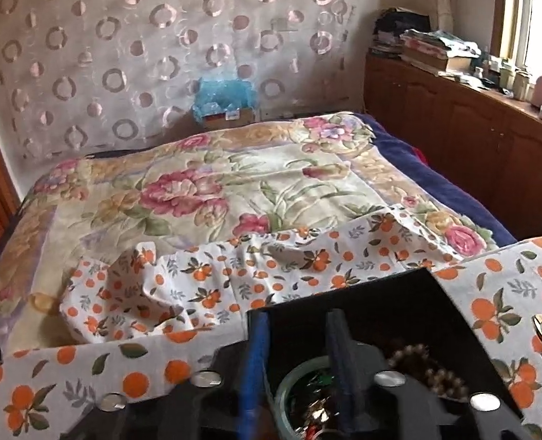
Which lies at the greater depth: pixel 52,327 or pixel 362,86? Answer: Pixel 362,86
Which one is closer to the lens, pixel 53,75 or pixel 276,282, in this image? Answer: Pixel 276,282
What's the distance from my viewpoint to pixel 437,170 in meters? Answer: 1.56 meters
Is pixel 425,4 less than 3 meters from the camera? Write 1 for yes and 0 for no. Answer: 1
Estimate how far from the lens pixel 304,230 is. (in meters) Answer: 0.74 meters
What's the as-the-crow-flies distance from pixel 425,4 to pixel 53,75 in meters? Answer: 2.34 meters
